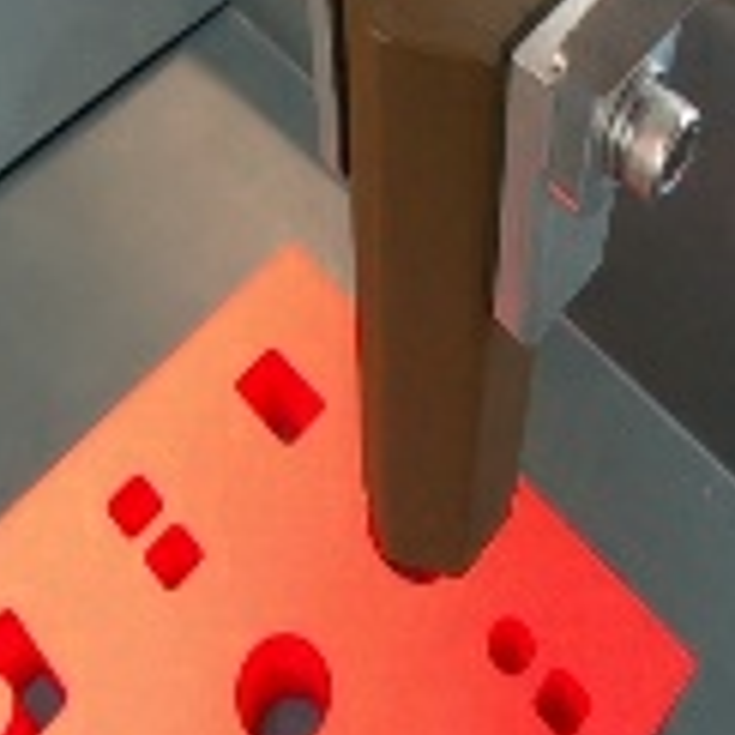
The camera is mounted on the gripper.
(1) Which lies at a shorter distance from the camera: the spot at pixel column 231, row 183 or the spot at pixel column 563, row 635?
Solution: The spot at pixel column 563, row 635.
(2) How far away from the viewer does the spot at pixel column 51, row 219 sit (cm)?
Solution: 51.5 cm.
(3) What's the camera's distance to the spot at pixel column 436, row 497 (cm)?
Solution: 17.4 cm.
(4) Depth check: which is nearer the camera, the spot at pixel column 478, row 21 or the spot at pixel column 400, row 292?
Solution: The spot at pixel column 478, row 21.
